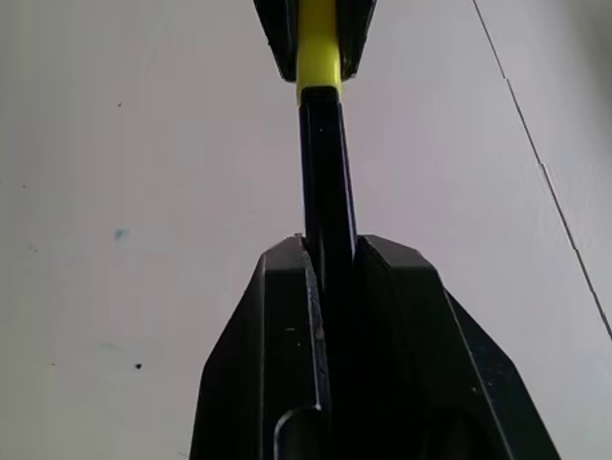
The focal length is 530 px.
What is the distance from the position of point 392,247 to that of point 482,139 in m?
0.212

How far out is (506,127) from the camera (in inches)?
11.41

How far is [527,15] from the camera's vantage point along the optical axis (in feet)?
1.112

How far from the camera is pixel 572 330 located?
0.809 feet

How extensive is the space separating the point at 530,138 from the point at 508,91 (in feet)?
0.100

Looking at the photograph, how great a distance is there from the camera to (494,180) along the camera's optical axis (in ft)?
0.887

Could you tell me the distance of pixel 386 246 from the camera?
8.9 centimetres

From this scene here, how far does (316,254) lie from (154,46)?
0.184 metres

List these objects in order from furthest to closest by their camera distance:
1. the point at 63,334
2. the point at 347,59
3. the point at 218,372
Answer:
the point at 63,334 → the point at 347,59 → the point at 218,372

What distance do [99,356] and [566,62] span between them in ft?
1.023

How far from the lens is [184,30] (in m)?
0.245

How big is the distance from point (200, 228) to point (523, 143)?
0.183 metres

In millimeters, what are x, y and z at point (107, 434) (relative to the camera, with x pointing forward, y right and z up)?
(162, -63, -65)

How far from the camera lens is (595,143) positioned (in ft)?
1.007

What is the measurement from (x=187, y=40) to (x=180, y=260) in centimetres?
11.1

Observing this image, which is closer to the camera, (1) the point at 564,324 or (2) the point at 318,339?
(2) the point at 318,339

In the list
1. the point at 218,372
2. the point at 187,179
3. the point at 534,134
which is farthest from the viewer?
the point at 534,134

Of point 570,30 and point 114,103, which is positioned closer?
point 114,103

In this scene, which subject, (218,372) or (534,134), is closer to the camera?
(218,372)

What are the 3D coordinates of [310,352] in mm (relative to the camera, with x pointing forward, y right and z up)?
(63, 0, -15)

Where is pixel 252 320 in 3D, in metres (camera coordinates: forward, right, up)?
(0.070, -0.007, -0.012)

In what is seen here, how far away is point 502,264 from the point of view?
9.82 inches

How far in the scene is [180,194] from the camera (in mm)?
208
